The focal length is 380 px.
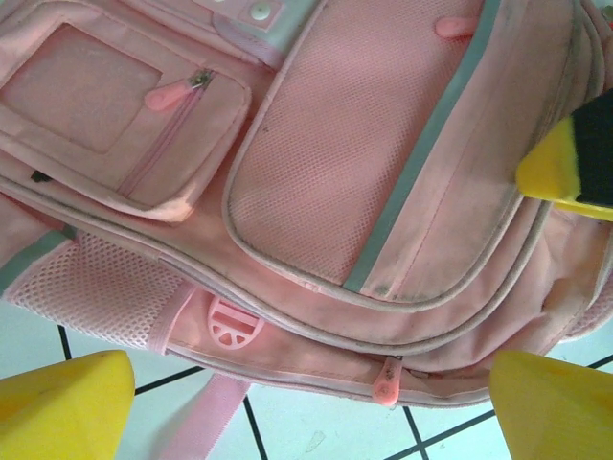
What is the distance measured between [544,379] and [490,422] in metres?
0.23

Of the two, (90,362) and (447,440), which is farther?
(447,440)

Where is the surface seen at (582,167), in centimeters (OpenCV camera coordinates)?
(10.6, -2.5, 14.3)

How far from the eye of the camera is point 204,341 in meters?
0.19

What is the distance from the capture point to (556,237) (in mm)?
191

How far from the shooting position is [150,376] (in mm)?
245

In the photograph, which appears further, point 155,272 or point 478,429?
point 478,429

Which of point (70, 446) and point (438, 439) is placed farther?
point (438, 439)

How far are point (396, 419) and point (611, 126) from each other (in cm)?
20.9

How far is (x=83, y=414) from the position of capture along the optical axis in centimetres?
7.5

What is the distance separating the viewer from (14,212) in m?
0.20

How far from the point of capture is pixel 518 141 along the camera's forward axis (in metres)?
0.18

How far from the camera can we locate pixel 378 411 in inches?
10.00

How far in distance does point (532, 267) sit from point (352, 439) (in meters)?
0.16

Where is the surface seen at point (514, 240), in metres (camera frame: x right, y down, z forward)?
(0.102, 0.004, 0.183)

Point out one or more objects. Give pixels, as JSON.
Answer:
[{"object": "student bag", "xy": [364, 144]}]

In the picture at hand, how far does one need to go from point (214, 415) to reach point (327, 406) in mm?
74

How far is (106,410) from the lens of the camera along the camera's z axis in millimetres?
84
